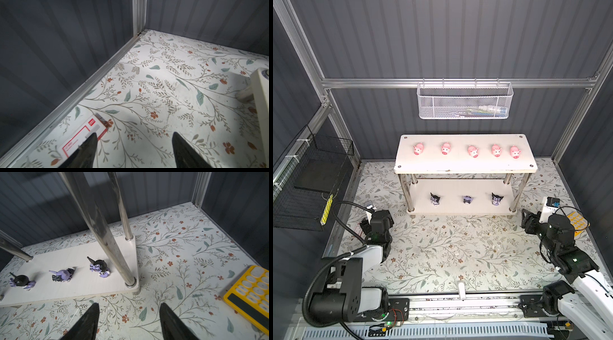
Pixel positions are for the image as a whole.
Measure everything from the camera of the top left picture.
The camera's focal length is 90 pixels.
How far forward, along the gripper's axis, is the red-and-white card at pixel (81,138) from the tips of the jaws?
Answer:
0.043 m
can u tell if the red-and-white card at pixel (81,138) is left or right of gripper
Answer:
Left
